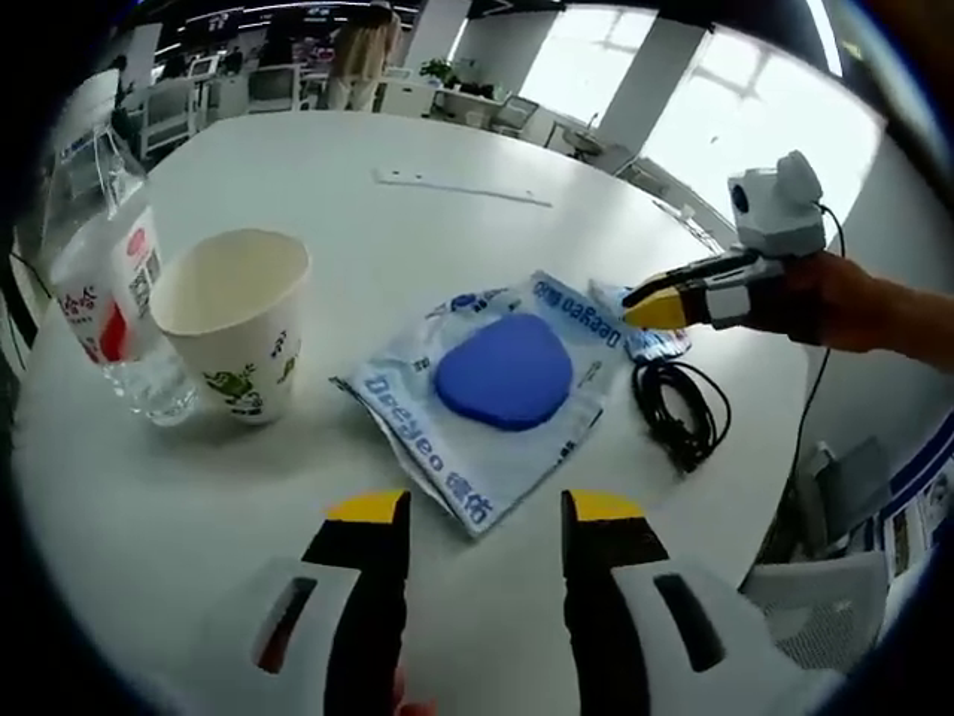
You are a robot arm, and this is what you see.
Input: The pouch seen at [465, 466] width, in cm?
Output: About 12.9 cm.
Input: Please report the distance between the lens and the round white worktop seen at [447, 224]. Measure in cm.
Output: About 31.9 cm.
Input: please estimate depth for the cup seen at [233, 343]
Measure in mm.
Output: About 84 mm.
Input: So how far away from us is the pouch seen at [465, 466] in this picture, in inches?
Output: About 6.1 in.
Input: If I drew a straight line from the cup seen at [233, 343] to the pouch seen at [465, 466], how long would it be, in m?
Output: About 0.122 m.
